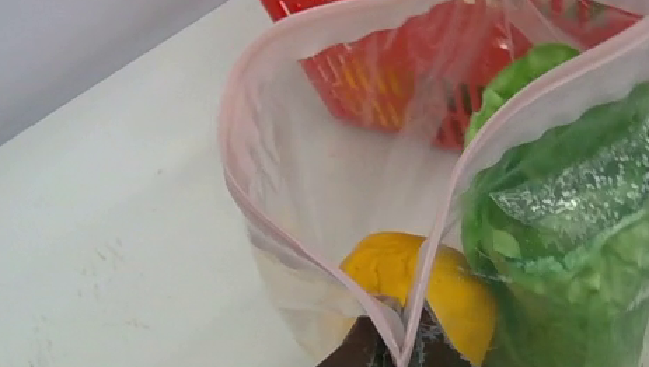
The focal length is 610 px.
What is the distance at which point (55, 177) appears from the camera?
67.8 centimetres

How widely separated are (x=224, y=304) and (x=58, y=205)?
23.9cm

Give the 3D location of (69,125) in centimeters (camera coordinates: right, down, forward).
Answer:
(-27.8, -6.2, 72.3)

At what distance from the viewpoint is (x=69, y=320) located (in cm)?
56.1

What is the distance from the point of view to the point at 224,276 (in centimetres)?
53.5

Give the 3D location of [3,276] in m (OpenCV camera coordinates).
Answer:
(-0.302, 0.090, 0.616)

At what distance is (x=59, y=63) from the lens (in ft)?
2.385

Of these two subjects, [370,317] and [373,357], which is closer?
[373,357]

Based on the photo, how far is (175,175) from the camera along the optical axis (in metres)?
0.626

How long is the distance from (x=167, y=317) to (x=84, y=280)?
10.2cm

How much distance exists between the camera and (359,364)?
0.096 meters

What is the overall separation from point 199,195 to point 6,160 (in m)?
0.259

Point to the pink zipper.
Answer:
(236, 123)

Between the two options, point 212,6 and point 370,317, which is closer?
point 370,317

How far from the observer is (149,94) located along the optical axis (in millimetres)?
715

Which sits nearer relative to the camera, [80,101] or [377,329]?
[377,329]

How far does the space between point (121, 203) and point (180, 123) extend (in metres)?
0.105

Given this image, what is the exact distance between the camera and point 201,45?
74.2cm
